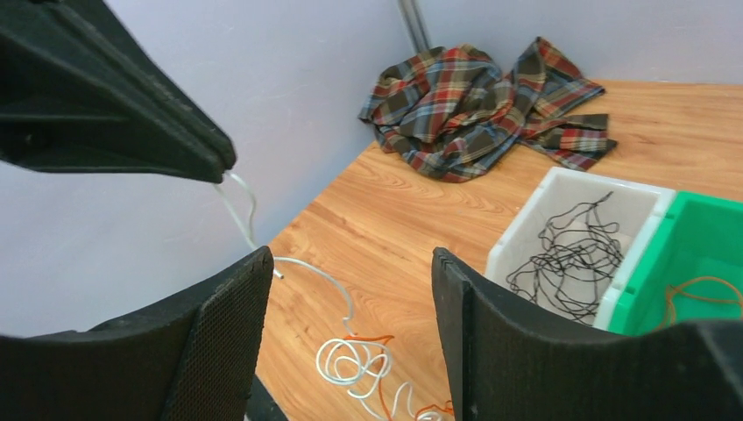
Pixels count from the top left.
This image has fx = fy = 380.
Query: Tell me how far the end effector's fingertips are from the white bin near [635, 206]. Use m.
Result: 0.367 metres
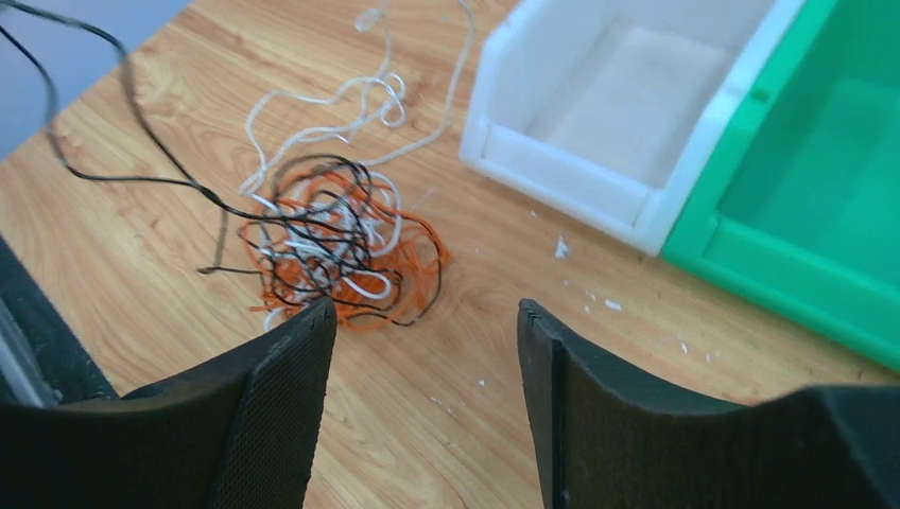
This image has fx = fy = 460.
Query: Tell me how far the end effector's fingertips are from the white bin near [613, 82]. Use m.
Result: 0.232 metres
